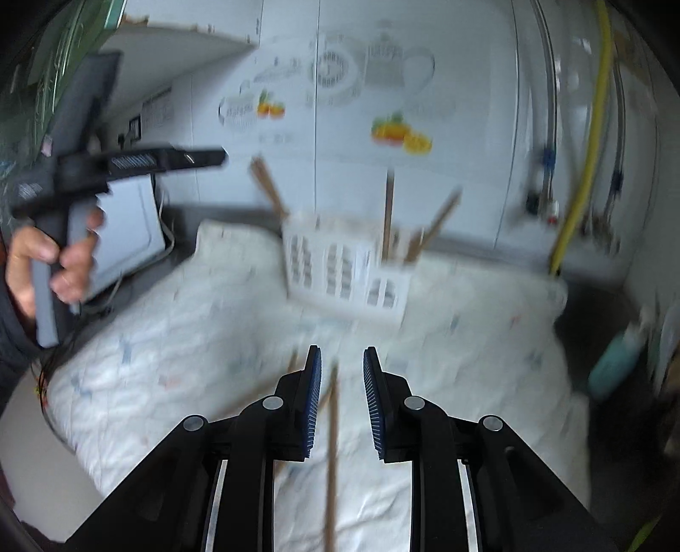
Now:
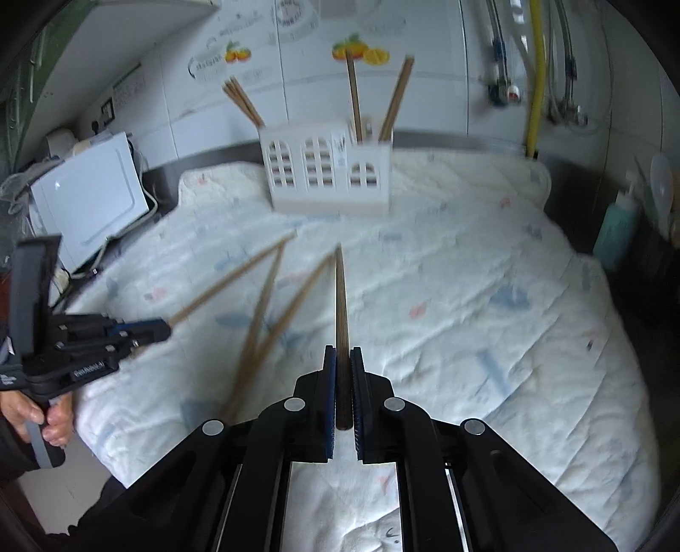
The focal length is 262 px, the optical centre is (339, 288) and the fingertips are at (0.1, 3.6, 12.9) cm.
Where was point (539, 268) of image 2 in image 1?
[526, 411]
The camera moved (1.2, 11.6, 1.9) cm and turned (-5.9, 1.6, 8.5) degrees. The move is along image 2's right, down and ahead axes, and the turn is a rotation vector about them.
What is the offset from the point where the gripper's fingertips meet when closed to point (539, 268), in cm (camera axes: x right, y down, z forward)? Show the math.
Match in image 1: (526, 411)
Lens distortion: too large to triangulate
Depth ~ 23.9 cm
Right of the camera ~ 23.2 cm
Down from the camera ~ -2.3 cm
From the fingertips = (right, down, depth) - fingertips = (23.2, -2.3, 23.9) - (0.1, 3.6, 12.9) = (23.1, -5.9, 11.0) cm
Would closing now pinch that exact spot? no
